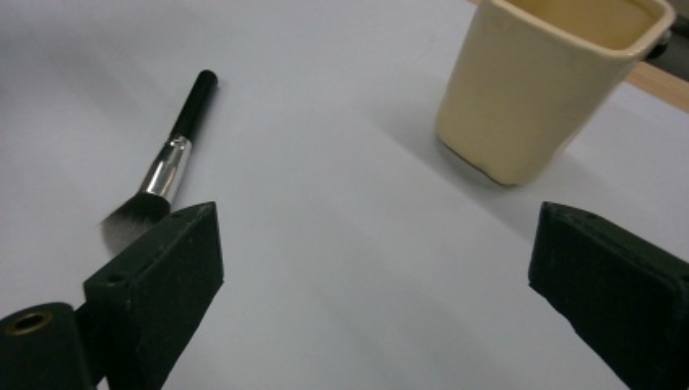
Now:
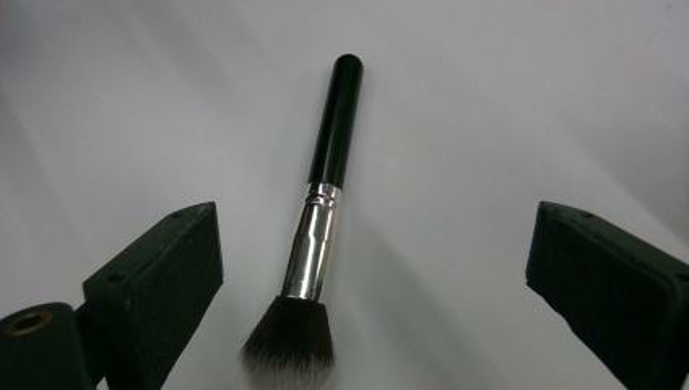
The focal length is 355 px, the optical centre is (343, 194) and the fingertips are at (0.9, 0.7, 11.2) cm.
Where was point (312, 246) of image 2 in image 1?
[162, 167]
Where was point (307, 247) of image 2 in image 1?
[158, 168]
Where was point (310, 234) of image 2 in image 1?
[162, 161]
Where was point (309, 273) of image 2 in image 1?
[156, 179]
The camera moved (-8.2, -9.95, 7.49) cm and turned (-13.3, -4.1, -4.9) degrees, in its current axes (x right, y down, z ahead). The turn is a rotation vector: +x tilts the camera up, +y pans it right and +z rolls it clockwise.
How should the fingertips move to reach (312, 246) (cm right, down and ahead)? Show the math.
Same point in image 1: (162, 167)
Lens distortion: small
Corrected for the turn = (162, 167) rotated by (13.3, 4.1, 4.9) degrees = (191, 69)
Disparity in y = 69 − 246 = -177 px
Pixels from centre = 69 − 194 = -125 px
Depth = (focal length × move down − pixels from centre × move ahead) / disparity = (355 × (-9.95) − (-125) × 7.49) / (-177) = (-3532.25 − (-936.25)) / (-177) = -2596 / (-177) = 14.7 cm
Right of the camera = (x − centre x) × depth / focal length = (312 − 343) × 14.7 / 355 = -1.3 cm
Down from the camera = (y − centre y) × depth / focal length = (246 − 194) × 14.7 / 355 = 2.2 cm
Offset = (right, down, depth) − fingertips = (-1.3, 2.2, 14.7) − (0.9, 0.7, 11.2) = (-2.2, 1.5, 3.5) cm
Would closing now pinch that exact spot? no
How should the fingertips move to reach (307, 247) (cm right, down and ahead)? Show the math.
Same point in image 1: (158, 168)
Lens distortion: small
Corrected for the turn = (158, 168) rotated by (13.3, 4.1, 4.9) degrees = (187, 69)
Disparity in y = 69 − 247 = -178 px
Pixels from centre = 69 − 194 = -125 px
Depth = (focal length × move down − pixels from centre × move ahead) / disparity = (355 × (-9.95) − (-125) × 7.49) / (-178) = (-3532.25 − (-936.25)) / (-178) = -2596 / (-178) = 14.6 cm
Right of the camera = (x − centre x) × depth / focal length = (307 − 343) × 14.6 / 355 = -1.5 cm
Down from the camera = (y − centre y) × depth / focal length = (247 − 194) × 14.6 / 355 = 2.2 cm
Offset = (right, down, depth) − fingertips = (-1.5, 2.2, 14.6) − (0.9, 0.7, 11.2) = (-2.4, 1.5, 3.4) cm
Would closing now pinch that exact spot? no
